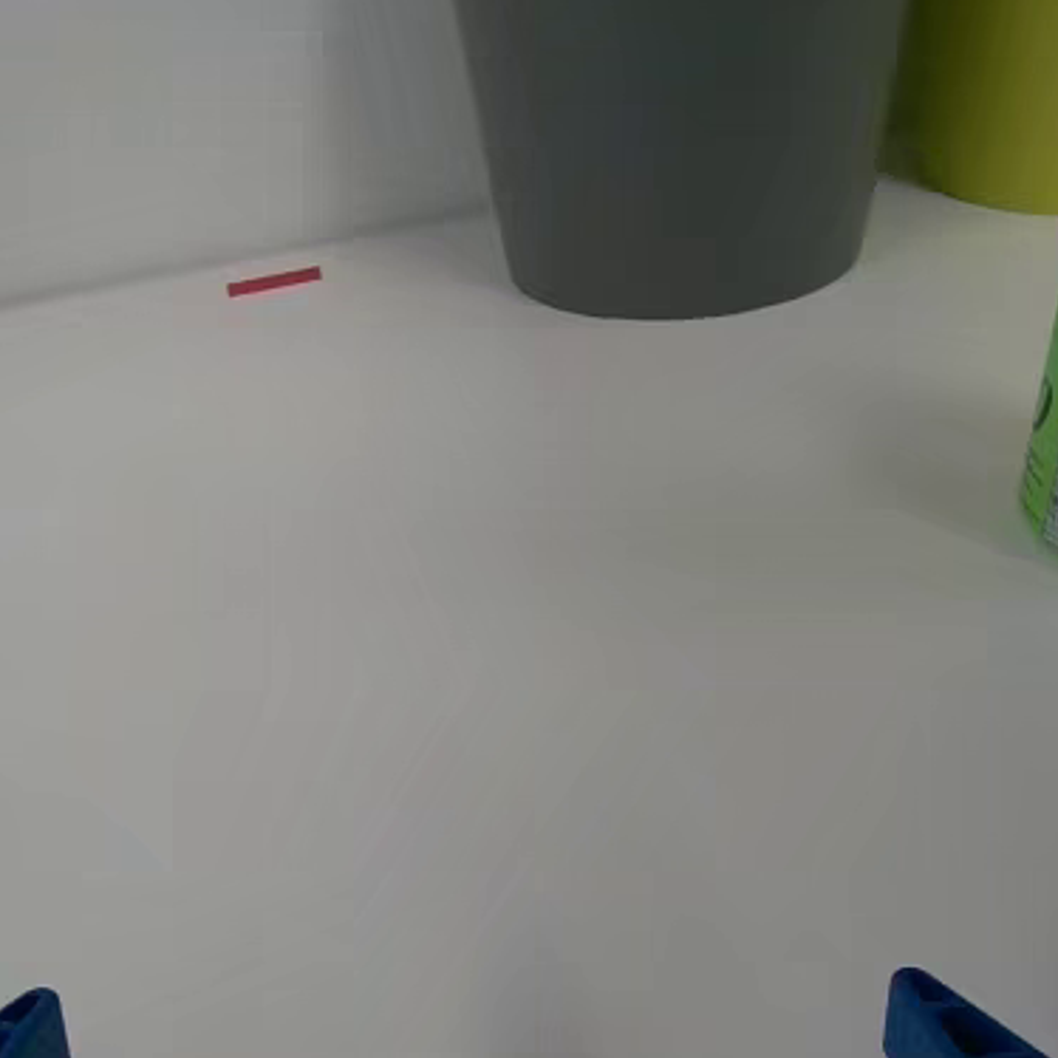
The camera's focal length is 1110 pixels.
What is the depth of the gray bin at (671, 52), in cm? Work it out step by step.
True size: about 16.0 cm
Edge pixels: (468, 52), (895, 52)
Size in the image = 895 - 468 = 427 px
Depth = focal length * true size / size in the image = 1110 * 16.0 / 427 = 41.6 cm
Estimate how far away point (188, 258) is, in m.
0.57
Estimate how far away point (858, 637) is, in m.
0.28
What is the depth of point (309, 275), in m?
0.54
